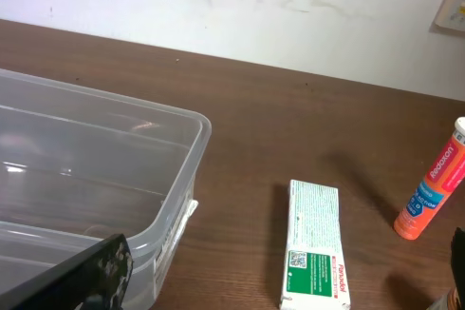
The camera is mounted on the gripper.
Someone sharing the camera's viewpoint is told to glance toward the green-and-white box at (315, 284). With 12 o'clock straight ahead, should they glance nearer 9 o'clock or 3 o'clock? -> 3 o'clock
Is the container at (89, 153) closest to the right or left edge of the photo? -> left
